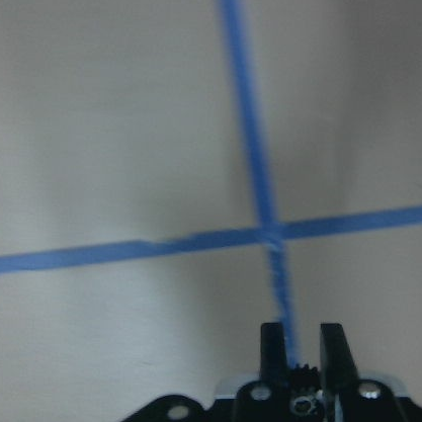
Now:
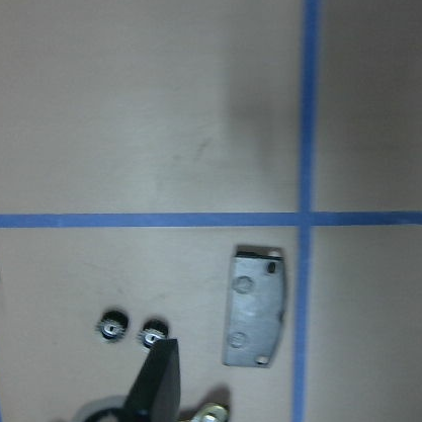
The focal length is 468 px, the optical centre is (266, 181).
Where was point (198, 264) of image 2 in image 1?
out of view
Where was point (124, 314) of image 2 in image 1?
out of view
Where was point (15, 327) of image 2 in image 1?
out of view
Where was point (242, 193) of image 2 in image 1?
out of view
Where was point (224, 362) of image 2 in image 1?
out of view
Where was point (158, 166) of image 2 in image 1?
out of view
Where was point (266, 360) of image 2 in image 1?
out of view
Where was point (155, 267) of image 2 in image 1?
out of view
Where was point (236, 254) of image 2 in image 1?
out of view
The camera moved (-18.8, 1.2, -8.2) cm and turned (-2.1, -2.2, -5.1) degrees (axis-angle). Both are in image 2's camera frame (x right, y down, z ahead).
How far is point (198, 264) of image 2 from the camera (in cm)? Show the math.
Match in image 1: out of view, so can't triangulate
Estimated depth ≈ 34.9 cm
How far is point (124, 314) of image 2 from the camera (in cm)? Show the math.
Match in image 1: out of view, so can't triangulate
Estimated depth ≈ 36.0 cm
